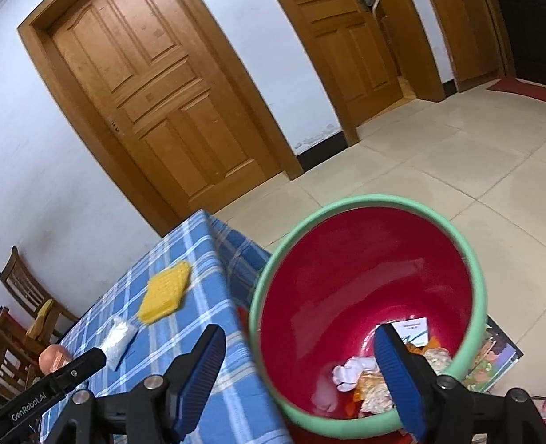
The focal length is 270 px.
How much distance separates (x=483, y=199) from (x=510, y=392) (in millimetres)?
1101

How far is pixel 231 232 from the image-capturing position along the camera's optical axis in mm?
530

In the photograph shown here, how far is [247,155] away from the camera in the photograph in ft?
5.884

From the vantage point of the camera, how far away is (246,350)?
213mm

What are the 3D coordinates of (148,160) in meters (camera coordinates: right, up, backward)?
(-0.817, 0.422, -1.639)

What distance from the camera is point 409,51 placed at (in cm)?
164.4

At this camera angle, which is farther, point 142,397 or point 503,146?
point 503,146

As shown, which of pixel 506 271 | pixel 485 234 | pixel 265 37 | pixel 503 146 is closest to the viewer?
pixel 506 271

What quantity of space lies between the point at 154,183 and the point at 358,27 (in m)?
1.885

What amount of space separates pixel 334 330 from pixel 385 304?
3.80 inches

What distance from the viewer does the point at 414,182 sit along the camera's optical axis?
3.696 ft

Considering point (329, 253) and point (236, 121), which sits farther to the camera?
point (236, 121)

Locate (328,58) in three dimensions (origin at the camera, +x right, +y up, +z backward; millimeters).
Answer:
(351, 1161, -1643)

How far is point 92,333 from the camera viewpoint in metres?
0.396

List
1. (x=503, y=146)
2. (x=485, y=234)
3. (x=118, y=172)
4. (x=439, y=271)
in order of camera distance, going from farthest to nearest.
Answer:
(x=118, y=172) > (x=503, y=146) > (x=485, y=234) > (x=439, y=271)

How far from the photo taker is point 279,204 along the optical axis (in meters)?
1.559

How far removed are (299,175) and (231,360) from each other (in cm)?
156.3

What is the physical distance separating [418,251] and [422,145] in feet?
4.302

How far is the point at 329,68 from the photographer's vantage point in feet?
4.724

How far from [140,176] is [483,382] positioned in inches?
73.57

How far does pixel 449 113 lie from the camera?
147.6 centimetres

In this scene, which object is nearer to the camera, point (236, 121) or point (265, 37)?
point (265, 37)

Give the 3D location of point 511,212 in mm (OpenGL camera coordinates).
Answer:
(867, 72, -720)
